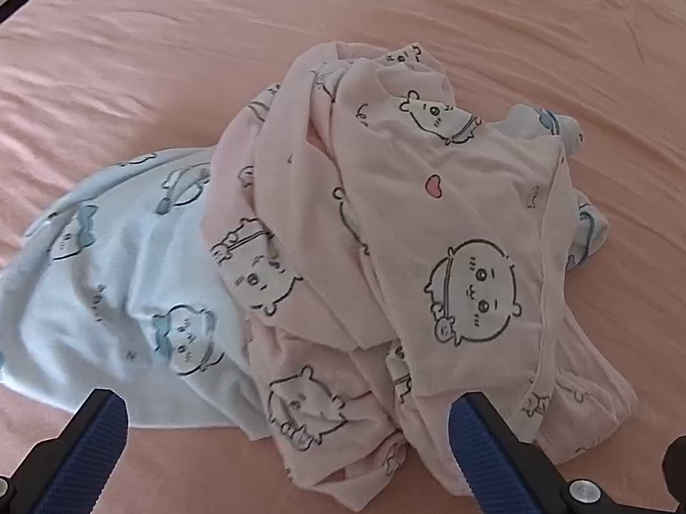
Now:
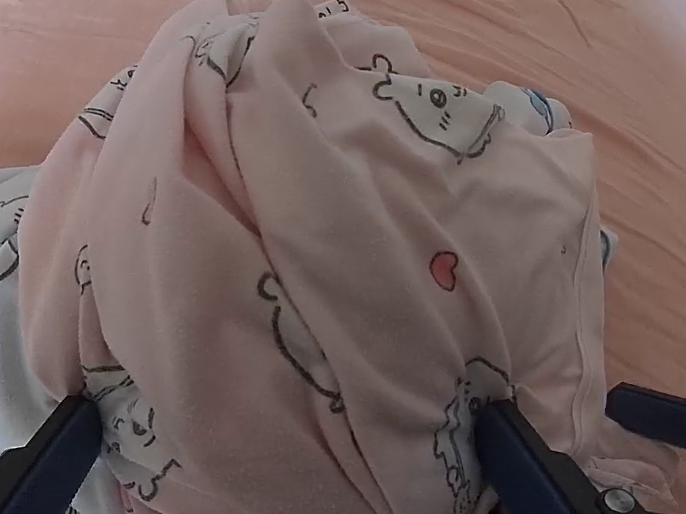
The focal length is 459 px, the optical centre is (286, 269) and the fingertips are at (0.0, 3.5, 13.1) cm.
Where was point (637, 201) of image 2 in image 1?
[650, 200]
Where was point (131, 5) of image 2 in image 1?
[272, 34]
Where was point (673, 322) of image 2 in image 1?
[664, 303]
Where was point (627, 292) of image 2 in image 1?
[620, 267]
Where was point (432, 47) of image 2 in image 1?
[495, 73]
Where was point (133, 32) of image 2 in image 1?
[275, 58]
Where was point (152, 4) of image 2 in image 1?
[288, 35]
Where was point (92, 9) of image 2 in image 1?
[240, 36]
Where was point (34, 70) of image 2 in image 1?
[199, 80]
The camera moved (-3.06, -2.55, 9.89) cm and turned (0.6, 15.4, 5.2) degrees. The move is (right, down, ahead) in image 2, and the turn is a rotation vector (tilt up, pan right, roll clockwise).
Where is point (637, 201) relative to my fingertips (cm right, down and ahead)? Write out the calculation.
In image 1: (650, 200)
Lens distortion: too large to triangulate
Estimated depth ≈ 22.6 cm
Right of the camera ≈ 22.3 cm
Down from the camera ≈ -4.3 cm
From the fingertips = (right, down, depth) − fingertips = (22.3, -4.3, 22.6) − (0.0, 3.5, 13.1) = (22.3, -7.8, 9.5) cm
Would the fingertips close on that exact spot? no
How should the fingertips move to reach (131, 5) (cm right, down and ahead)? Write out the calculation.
In image 1: (272, 34)
Lens distortion: too large to triangulate
Estimated depth ≈ 25.4 cm
Right of the camera ≈ -10.2 cm
Down from the camera ≈ -17.4 cm
From the fingertips = (right, down, depth) − fingertips = (-10.2, -17.4, 25.4) − (0.0, 3.5, 13.1) = (-10.2, -20.9, 12.3) cm
Would the fingertips close on that exact spot? no
